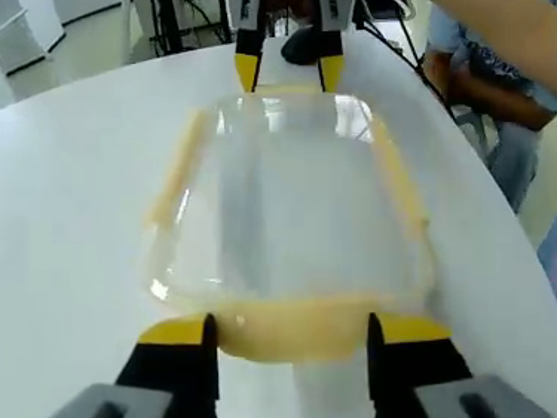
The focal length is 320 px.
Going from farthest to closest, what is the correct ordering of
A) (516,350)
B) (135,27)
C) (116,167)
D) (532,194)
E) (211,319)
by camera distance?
1. (135,27)
2. (532,194)
3. (116,167)
4. (516,350)
5. (211,319)

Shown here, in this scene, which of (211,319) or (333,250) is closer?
(211,319)

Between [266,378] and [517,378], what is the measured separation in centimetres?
18.1

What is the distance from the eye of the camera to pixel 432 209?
9.70 inches

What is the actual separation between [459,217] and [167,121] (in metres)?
0.33

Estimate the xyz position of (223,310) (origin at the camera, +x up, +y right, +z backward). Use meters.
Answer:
(-0.039, -0.021, -0.115)

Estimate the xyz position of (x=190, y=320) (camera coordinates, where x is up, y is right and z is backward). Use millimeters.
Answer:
(-41, -32, -106)

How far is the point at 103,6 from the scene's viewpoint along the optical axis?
320.0cm

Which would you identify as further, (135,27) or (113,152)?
(135,27)

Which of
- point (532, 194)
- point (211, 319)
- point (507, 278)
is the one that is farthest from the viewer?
point (532, 194)

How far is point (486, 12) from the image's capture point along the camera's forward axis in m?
0.21

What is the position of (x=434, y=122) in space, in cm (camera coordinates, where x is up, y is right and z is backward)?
(9.2, 17.4, -30.8)

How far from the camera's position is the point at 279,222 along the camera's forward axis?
23.4 centimetres

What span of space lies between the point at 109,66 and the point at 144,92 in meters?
2.33

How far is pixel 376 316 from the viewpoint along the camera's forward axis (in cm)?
10.5

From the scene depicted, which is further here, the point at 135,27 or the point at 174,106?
the point at 135,27

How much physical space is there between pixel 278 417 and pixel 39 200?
33.9 cm

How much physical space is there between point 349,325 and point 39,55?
4.20 meters

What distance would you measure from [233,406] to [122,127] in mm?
337

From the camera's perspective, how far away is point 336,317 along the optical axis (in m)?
0.11

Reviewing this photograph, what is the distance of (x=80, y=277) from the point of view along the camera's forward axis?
236 millimetres

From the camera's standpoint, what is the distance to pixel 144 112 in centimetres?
36.8

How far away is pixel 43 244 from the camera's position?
10.16 inches
